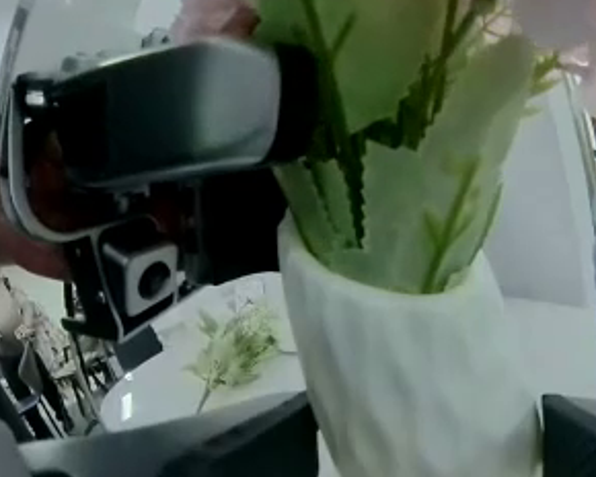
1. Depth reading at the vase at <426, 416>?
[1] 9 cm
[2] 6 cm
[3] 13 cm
[2] 6 cm
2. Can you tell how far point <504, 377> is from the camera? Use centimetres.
6 cm
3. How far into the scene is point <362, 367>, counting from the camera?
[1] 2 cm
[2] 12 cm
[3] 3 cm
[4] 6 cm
[4] 6 cm
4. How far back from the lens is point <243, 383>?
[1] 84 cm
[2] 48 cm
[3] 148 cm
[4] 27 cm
[2] 48 cm
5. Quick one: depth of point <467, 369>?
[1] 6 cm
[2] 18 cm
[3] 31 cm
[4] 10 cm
[1] 6 cm
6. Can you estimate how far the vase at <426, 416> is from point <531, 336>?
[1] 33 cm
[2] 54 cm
[1] 33 cm
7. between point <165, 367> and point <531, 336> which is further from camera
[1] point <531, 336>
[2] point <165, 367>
[2] point <165, 367>
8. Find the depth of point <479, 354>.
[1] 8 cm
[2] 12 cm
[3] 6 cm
[3] 6 cm
